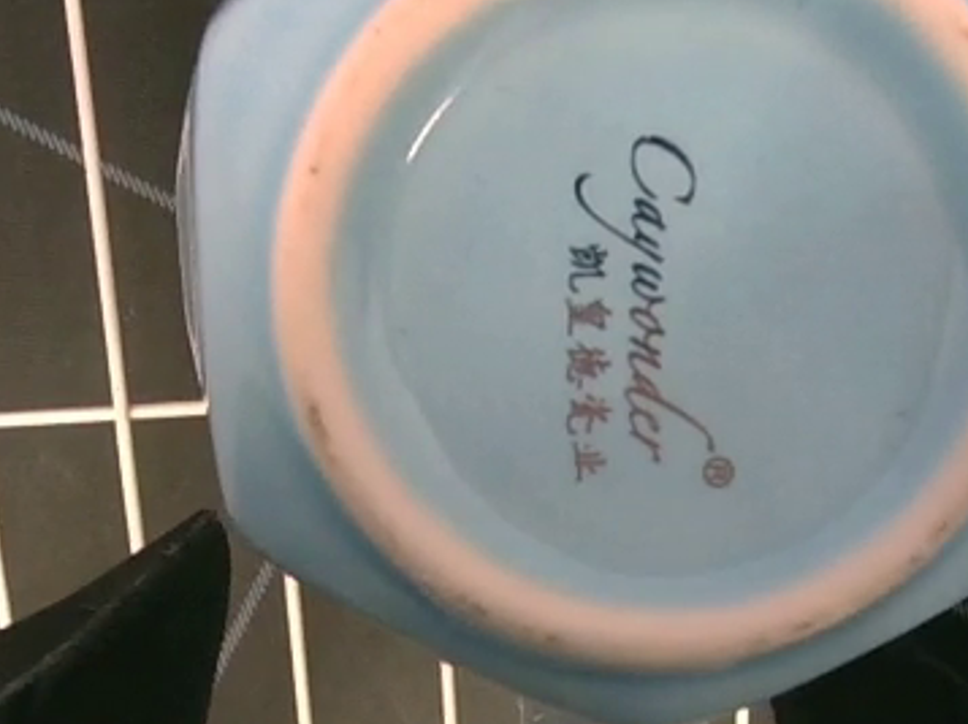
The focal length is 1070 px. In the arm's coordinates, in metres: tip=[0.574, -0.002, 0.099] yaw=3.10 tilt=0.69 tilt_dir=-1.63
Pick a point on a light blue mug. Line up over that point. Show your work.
Light blue mug: pixel (652, 174)
Where the gripper would land: (486, 435)
Offset right in the picture ≈ 0.010 m
Offset up in the picture ≈ 0.048 m
Picture right, in the arm's axes = (cos(yaw), sin(yaw)) = (cos(3.10), sin(3.10)) = (-0.999, 0.042)
Picture up, in the arm's axes = (-sin(yaw), cos(yaw)) = (-0.042, -0.999)
Move = offset right × picture right + offset up × picture up = 0.010 × (-0.999, 0.042) + 0.048 × (-0.042, -0.999) = (-0.012, -0.048) m
New position = tip + move = (0.574, -0.002) + (-0.012, -0.048) = (0.562, -0.050) m
Length of the move = √((-0.012)² + (-0.048)²) = 0.049 m
Lined up before the move (within 0.02 m)? 0.049 ≥ 0.02, so no
